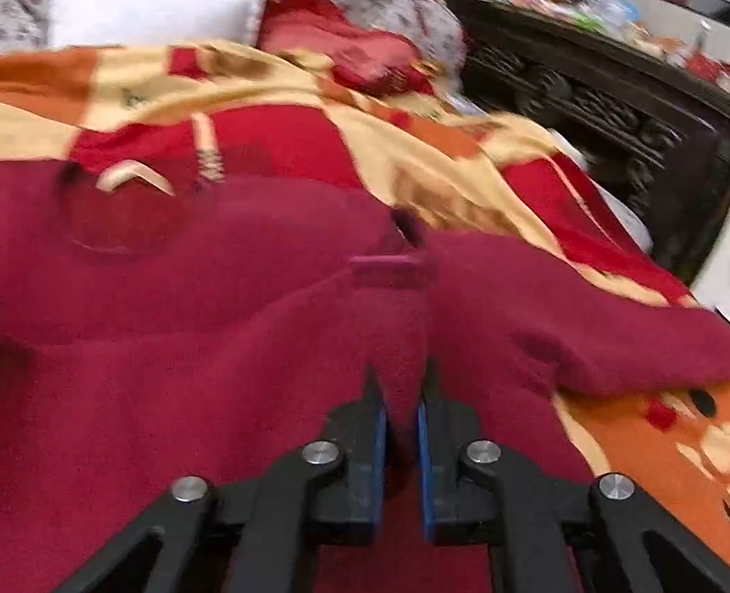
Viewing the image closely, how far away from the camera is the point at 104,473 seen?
12.0 centimetres

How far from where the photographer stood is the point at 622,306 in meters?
0.310

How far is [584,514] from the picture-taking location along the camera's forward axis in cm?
6.3

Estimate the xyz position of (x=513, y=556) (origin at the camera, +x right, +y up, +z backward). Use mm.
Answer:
(21, -39, -52)

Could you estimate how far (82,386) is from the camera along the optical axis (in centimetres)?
13.8

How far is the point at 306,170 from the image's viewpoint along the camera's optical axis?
323 millimetres

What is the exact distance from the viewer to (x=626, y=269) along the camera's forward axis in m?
0.407

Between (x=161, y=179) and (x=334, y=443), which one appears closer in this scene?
(x=334, y=443)

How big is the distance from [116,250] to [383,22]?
0.892 meters

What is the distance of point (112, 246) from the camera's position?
183 mm

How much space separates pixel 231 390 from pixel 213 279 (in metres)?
0.056

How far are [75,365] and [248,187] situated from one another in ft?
0.499

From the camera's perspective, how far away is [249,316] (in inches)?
7.08

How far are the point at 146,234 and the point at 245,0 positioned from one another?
0.680 metres

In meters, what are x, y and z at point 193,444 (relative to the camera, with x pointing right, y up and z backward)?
(-0.060, -0.052, -0.134)

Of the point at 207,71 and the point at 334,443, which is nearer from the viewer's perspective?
the point at 334,443

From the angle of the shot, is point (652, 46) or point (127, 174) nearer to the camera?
point (127, 174)

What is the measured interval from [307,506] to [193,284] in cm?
13.7

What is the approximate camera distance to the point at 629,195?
0.822 metres

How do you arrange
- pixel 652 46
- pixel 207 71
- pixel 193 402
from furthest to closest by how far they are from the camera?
pixel 652 46 → pixel 207 71 → pixel 193 402

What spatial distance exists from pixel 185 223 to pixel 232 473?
128mm

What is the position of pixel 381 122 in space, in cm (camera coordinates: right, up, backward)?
(1.5, 18.3, -42.5)

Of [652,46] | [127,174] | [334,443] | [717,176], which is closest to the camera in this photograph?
[334,443]
